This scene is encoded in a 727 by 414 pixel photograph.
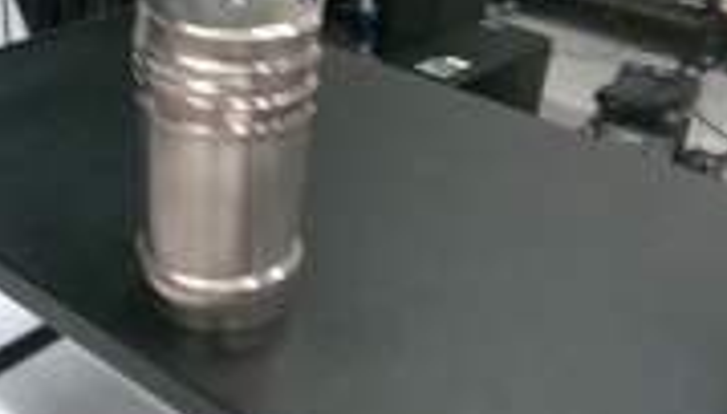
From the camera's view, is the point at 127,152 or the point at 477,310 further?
the point at 127,152

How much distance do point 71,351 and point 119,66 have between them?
0.151 metres

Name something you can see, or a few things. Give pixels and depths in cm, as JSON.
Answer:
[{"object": "metal cylinder", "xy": [221, 148], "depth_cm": 19.1}]

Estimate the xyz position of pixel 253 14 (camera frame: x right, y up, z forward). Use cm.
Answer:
(-2.4, 4.1, 18.9)

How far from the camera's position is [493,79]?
5.697 ft

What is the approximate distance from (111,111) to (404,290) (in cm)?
14.1

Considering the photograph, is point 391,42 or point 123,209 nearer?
point 123,209

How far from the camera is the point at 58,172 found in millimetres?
279

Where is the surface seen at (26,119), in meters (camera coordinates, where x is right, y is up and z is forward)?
(-0.122, 0.032, 0.308)

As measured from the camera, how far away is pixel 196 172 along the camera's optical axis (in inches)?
7.67

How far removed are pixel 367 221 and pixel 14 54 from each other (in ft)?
0.591

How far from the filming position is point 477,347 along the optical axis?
22.6 centimetres

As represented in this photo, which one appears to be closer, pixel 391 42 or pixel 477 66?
pixel 477 66

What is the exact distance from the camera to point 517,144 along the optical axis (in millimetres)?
332

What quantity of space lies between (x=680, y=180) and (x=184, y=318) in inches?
7.39

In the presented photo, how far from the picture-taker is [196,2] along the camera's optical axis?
192 millimetres

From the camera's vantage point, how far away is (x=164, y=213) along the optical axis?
20.4 cm

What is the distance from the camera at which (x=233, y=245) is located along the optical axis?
205 millimetres
